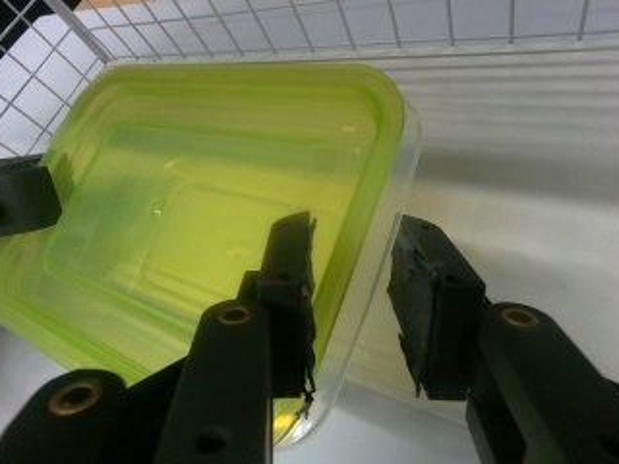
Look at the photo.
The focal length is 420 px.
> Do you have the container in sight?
Yes
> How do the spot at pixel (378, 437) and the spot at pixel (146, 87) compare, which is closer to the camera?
The spot at pixel (378, 437)
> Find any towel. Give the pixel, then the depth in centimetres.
Not in this picture
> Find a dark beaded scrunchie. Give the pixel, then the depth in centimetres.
Dark beaded scrunchie not found
